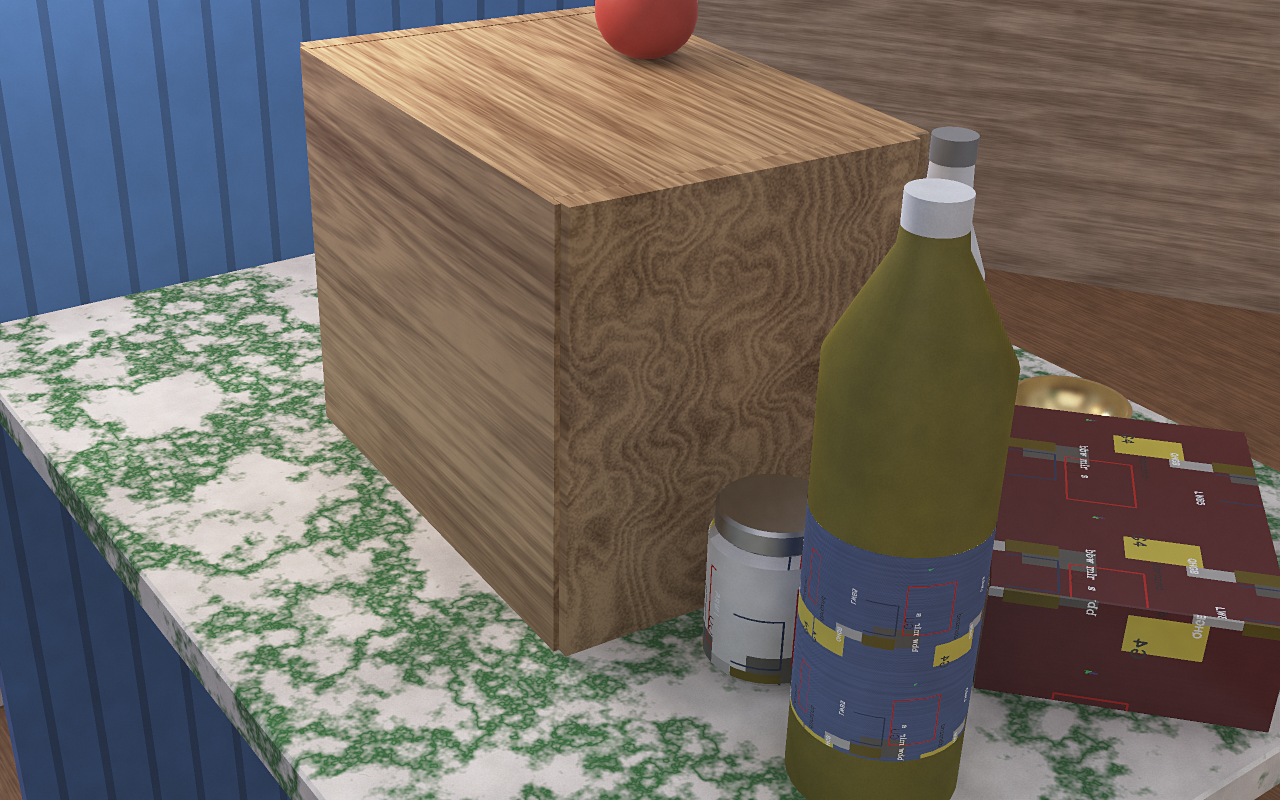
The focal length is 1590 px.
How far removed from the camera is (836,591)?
28.66 inches

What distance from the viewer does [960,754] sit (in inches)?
31.07

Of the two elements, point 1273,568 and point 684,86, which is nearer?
point 1273,568

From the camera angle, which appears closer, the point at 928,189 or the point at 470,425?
the point at 928,189

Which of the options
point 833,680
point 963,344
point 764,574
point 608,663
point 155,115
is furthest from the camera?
point 155,115

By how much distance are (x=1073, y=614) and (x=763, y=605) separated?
0.537ft

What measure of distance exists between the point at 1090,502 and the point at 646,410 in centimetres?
27.4

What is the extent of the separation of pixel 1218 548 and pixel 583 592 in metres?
0.353

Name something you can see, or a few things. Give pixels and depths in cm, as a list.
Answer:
- box (1132, 571): 85.9 cm

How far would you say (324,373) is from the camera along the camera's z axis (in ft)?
3.656

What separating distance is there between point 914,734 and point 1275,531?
402mm

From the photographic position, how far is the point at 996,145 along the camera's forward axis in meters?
3.282

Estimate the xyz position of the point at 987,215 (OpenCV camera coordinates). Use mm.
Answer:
(733, -389, 3353)

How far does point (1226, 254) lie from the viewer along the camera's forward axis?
3.214 meters

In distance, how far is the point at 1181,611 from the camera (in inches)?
32.53

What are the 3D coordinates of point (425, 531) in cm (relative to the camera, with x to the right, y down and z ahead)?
(-13.5, 8.3, 100.0)

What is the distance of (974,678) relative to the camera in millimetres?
877

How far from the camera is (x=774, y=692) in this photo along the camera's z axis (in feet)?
2.840
